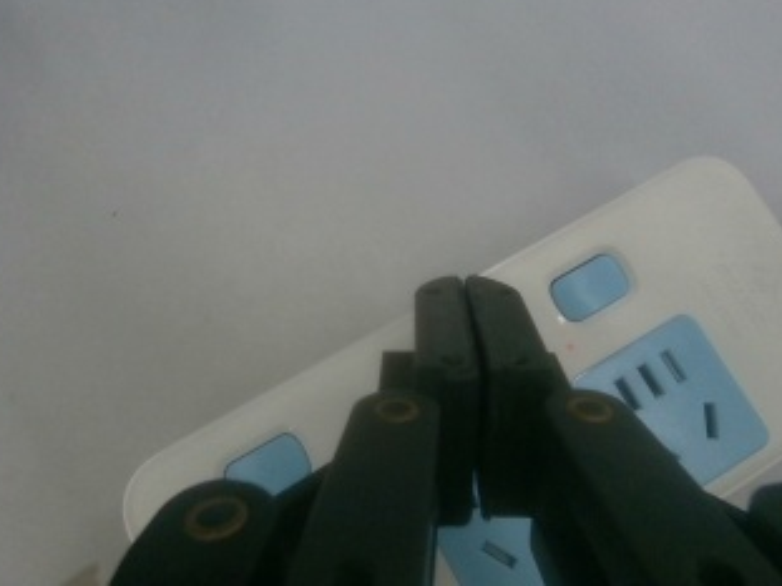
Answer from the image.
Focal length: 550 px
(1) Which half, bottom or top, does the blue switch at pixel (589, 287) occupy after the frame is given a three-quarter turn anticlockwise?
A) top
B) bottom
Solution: B
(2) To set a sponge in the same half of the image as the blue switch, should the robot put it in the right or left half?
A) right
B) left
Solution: A
